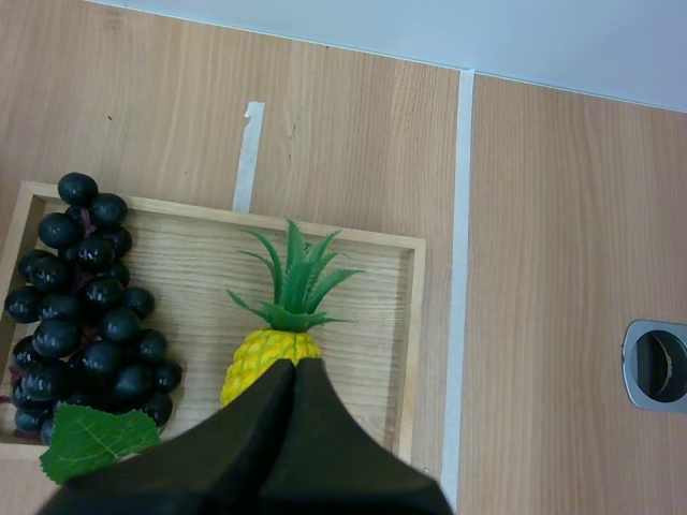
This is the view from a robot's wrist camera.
- Which has the lower depth value, the spot at (175, 457) or the pineapple at (256, 363)?
- The spot at (175, 457) sits closer.
- Tell me the distance from the viewpoint to the spot at (154, 34). A rough figure will do.
- Close to 31cm.
- I'm trying to figure out if the spot at (462, 82) or the spot at (191, 240) is closer to the camera. Which?
- the spot at (191, 240)
